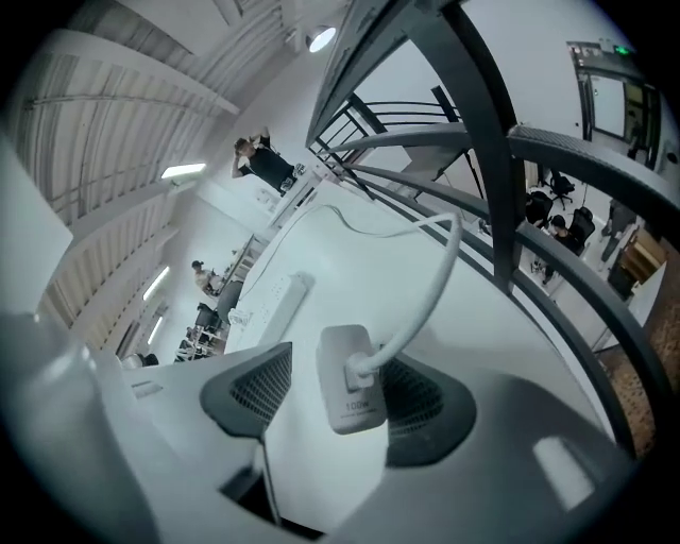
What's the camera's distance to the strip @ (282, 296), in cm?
23.4 cm

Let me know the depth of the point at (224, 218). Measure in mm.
3266 mm

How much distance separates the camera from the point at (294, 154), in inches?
108.9 in

